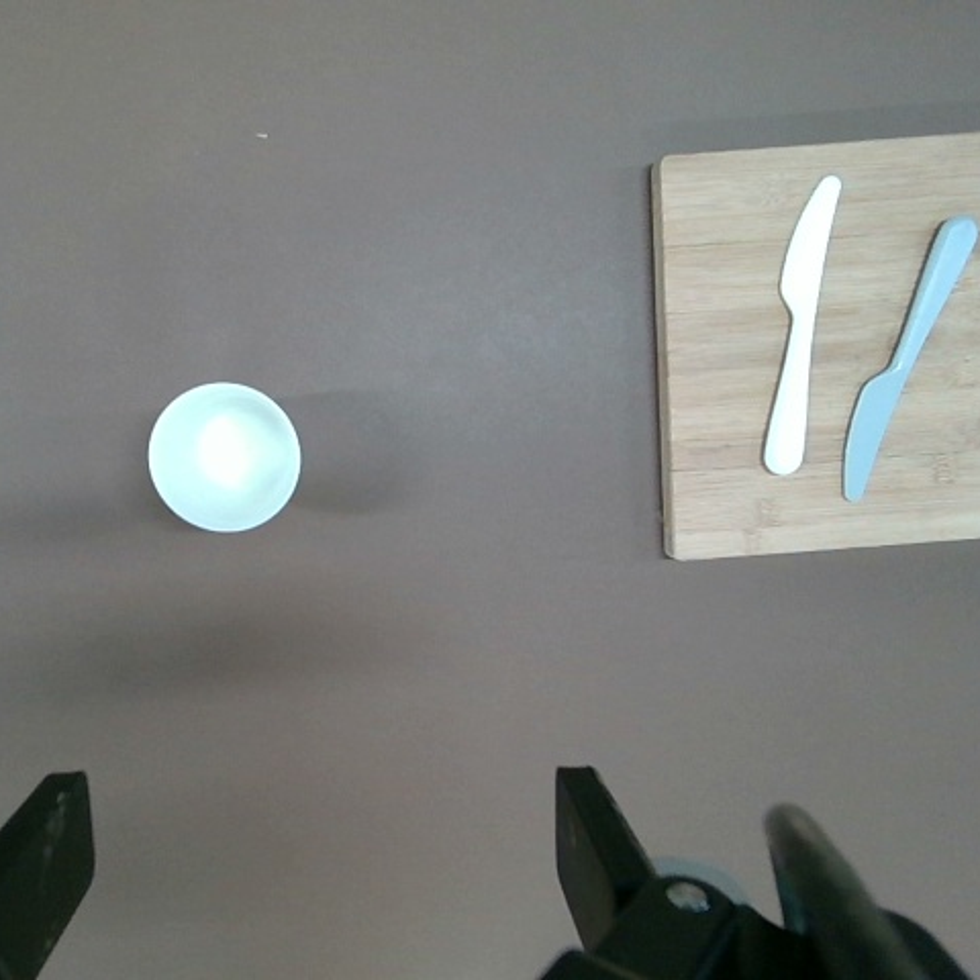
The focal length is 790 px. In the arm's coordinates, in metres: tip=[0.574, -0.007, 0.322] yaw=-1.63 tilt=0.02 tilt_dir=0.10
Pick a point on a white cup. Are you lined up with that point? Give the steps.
White cup: pixel (221, 448)
Spot straight below the gripper: (353, 538)
Gap right in the image ≈ -0.072 m
Gap up in the image ≈ 0.059 m
Image right, in the arm's axes = (cos(yaw), sin(yaw)) = (cos(-1.63), sin(-1.63)) = (-0.059, -0.998)
Image up, in the arm's axes = (-sin(yaw), cos(yaw)) = (0.998, -0.059)
Move = gap right · image right + gap up · image up = -0.072 · (-0.059, -0.998) + 0.059 · (0.998, -0.059) = (0.063, 0.068) m
Goal = tip + move = (0.574, -0.007) + (0.063, 0.068) = (0.637, 0.061) m
Length of the move = √(0.063² + 0.068²) = 0.093 m
Lined up (within 0.02 m)? 0.093 ≥ 0.02, so no
